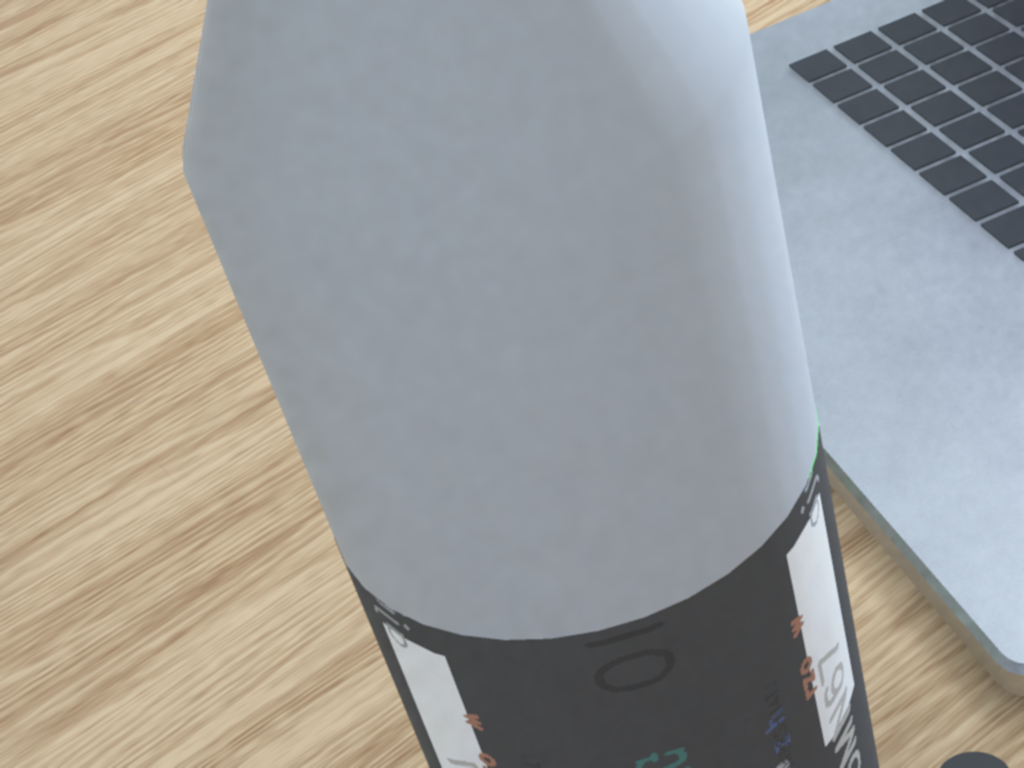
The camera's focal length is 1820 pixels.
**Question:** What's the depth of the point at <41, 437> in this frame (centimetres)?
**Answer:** Approx. 63.7 cm.

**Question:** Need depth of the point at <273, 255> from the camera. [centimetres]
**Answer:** Approx. 25.4 cm.

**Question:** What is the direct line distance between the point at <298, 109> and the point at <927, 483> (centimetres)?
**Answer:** Approx. 29.9 cm.

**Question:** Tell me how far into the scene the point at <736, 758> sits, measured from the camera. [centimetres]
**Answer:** Approx. 31.4 cm.

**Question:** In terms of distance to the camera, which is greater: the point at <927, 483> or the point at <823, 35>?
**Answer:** The point at <823, 35>.

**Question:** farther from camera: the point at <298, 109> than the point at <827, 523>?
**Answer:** No.

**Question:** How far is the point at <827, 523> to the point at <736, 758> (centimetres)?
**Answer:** Approx. 4.4 cm.

